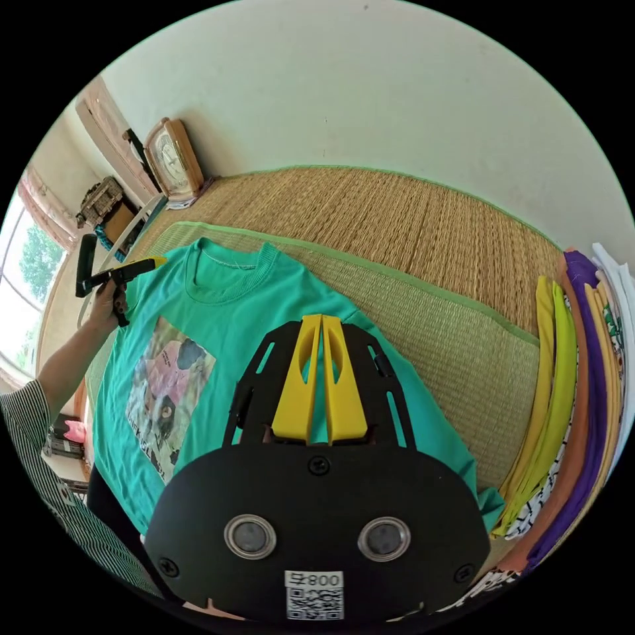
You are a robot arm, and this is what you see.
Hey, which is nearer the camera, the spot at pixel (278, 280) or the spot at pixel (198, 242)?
The spot at pixel (278, 280).
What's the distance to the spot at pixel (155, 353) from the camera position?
29.5 cm.
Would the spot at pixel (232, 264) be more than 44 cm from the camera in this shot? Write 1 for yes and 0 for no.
0
